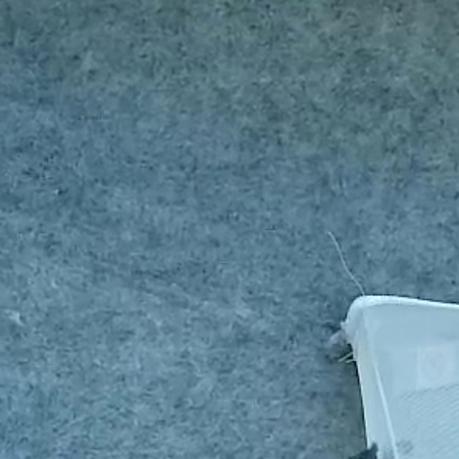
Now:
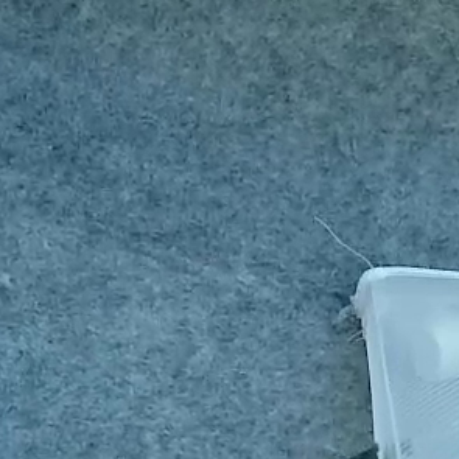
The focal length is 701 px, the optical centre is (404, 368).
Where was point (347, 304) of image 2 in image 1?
[338, 330]
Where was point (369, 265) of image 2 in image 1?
[360, 294]
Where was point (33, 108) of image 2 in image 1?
[40, 154]
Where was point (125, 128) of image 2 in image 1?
[126, 172]
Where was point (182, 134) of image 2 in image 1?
[181, 177]
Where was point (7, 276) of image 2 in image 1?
[17, 314]
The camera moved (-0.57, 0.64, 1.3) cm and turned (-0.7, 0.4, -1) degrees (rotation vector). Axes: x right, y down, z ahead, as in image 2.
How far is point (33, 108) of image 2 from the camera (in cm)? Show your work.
Same point in image 1: (40, 154)
Lens distortion: small
Without the rotation = (40, 154) rotated by (0.7, -0.4, 1) degrees = (36, 137)
Shift in y = 137 - 108 = 29 px
Pixels from centre = 137 - 368 = -231 px
Depth = (focal length * move down - pixels from centre * move ahead) / shift = (701 * 0.64 - (-231) * 1.3) / 29 = (448.64 - (-300.3)) / 29 = 748.94 / 29 = 25.8 cm
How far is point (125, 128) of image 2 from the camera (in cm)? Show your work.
Same point in image 1: (126, 172)
Lens distortion: small
Without the rotation = (126, 172) rotated by (0.7, -0.4, 1) degrees = (123, 157)
Shift in y = 157 - 128 = 29 px
Pixels from centre = 157 - 368 = -211 px
Depth = (focal length * move down - pixels from centre * move ahead) / shift = (701 * 0.64 - (-211) * 1.3) / 29 = (448.64 - (-274.3)) / 29 = 722.94 / 29 = 24.9 cm
